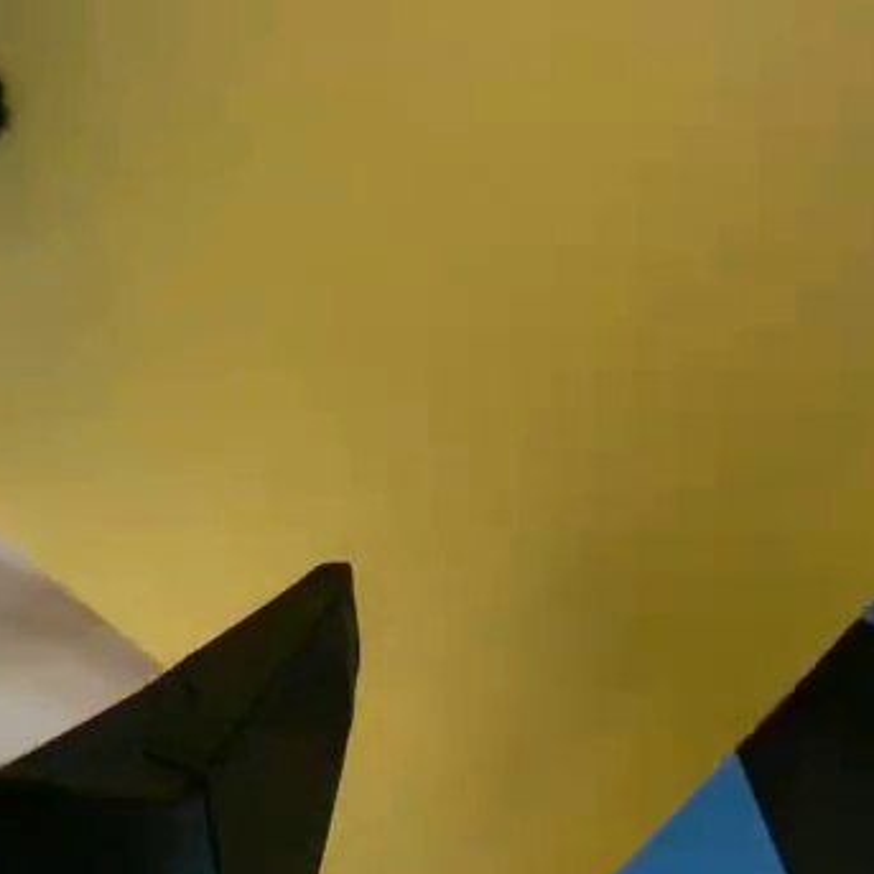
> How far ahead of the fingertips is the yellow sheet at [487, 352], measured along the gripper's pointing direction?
4.9 cm
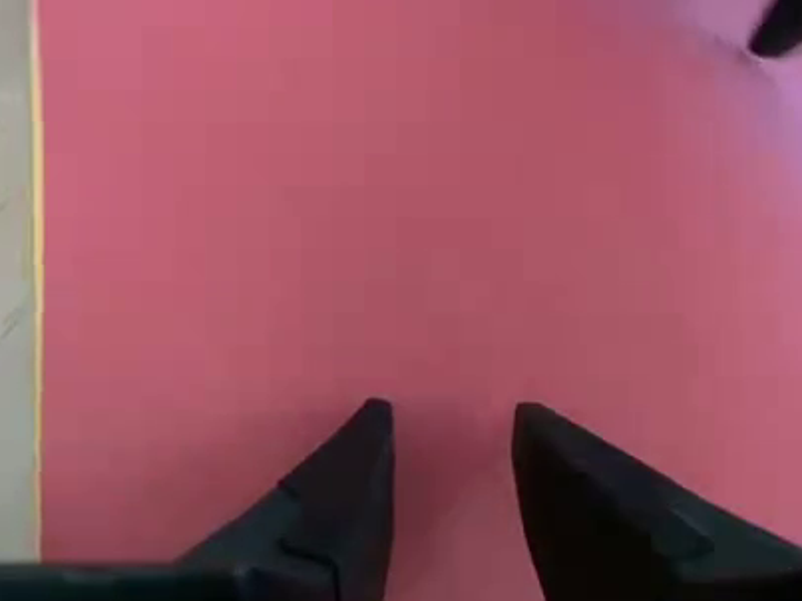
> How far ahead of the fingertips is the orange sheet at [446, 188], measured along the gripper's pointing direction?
4.3 cm
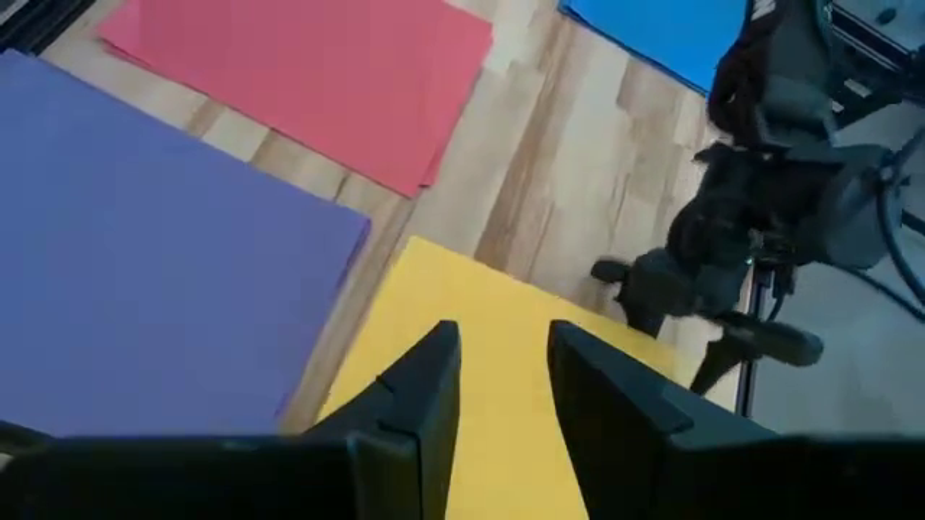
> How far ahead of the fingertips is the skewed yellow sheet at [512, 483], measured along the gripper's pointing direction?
21.2 cm
